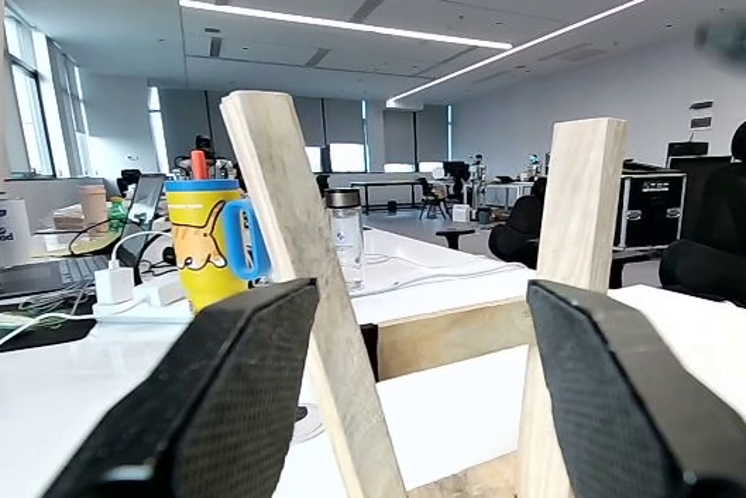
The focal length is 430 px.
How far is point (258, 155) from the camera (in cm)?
14.5
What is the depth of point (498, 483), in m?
0.256
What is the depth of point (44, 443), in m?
0.338
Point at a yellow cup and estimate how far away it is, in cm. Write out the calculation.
Pixel: (198, 202)
Edges: (173, 247), (240, 238)
Apparent size = √((240 - 173)² + (247 - 238)²) = 68 px
Actual size ≈ 7.9 cm
Distance = focal length · actual size / apparent size = 430 · 7.9 / 68 = 50.0 cm
